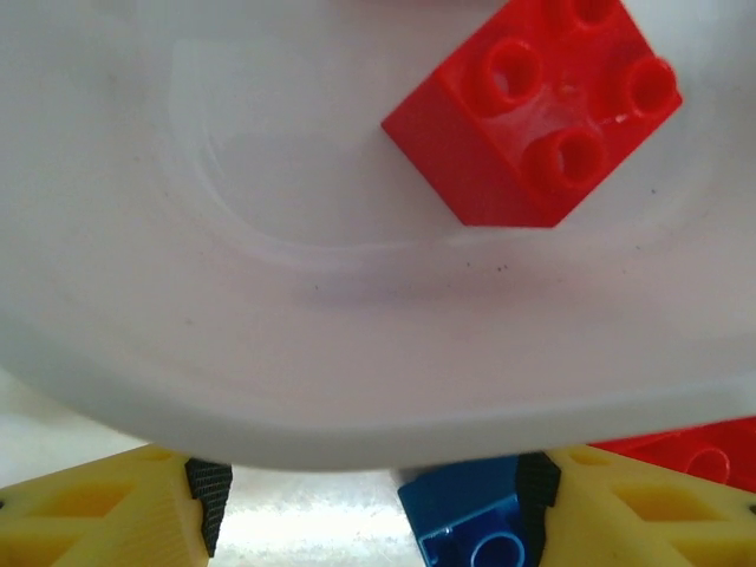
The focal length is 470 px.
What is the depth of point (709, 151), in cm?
12.4
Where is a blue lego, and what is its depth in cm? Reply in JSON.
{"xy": [461, 507], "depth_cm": 10.5}
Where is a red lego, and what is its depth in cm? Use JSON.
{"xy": [545, 100], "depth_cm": 7.4}
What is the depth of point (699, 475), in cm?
11.2
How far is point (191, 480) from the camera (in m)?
0.076
